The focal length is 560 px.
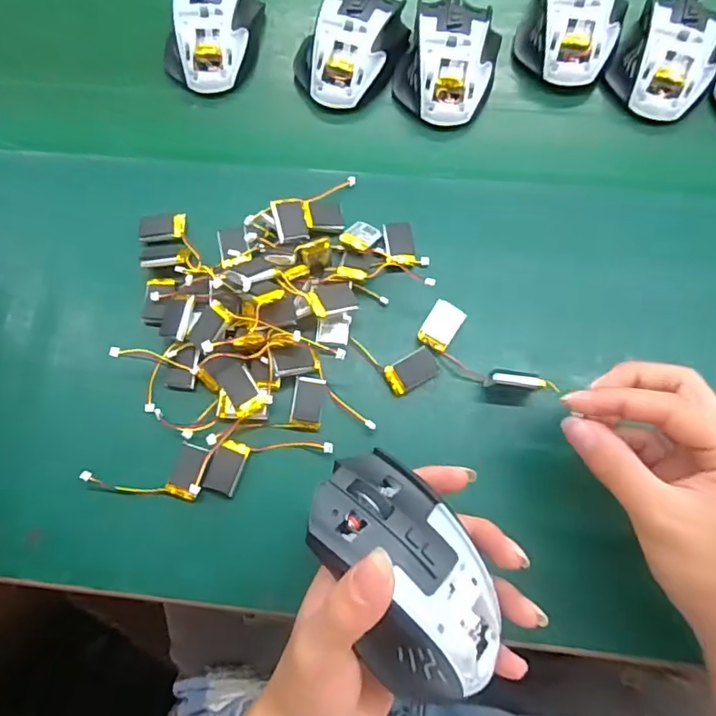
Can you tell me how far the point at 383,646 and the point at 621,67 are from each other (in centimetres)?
44.9

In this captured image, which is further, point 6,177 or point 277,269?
point 6,177

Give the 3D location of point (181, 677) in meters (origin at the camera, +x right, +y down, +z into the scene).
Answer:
(-0.158, 0.284, 0.492)

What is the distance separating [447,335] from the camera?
14.51 inches

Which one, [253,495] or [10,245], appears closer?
[253,495]

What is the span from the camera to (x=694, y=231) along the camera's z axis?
41.2 cm

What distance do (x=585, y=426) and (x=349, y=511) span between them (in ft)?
0.431

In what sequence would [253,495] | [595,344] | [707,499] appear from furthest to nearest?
[595,344] → [253,495] → [707,499]

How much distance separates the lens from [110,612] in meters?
0.573

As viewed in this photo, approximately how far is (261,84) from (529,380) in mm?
311

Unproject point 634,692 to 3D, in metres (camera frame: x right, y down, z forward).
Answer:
(0.215, 0.263, 0.470)

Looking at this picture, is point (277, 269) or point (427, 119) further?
point (427, 119)

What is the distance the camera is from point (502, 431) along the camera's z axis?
14.46 inches

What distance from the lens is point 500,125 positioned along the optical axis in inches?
17.41

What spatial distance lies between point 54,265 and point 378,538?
30.7cm

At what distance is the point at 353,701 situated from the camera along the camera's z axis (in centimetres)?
25.3

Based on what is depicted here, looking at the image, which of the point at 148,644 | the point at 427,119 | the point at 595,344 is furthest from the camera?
the point at 148,644

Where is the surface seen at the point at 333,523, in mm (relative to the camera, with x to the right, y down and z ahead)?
(-12, 74, 253)

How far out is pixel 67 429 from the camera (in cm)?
34.6

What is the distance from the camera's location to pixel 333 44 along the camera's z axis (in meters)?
0.418

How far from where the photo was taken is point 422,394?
0.365 metres

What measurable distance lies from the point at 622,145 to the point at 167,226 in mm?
346
